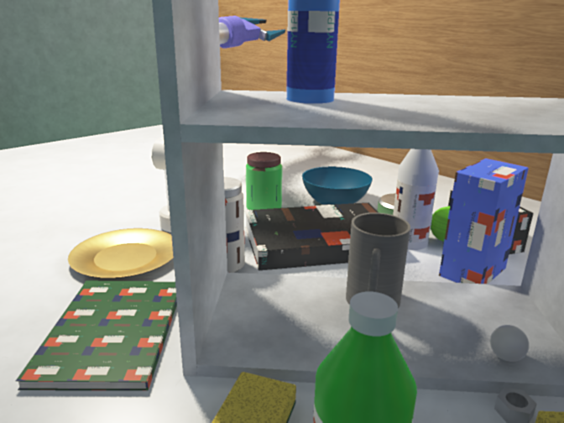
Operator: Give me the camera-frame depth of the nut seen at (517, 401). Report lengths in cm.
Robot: 49.1 cm.
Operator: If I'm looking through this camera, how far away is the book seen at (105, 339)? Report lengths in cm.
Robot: 56.3 cm.
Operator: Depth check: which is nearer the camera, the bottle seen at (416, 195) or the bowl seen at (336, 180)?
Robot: The bottle.
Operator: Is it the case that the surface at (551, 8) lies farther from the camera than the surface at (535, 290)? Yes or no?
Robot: Yes.
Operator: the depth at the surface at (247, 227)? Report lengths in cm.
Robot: 87.7 cm.
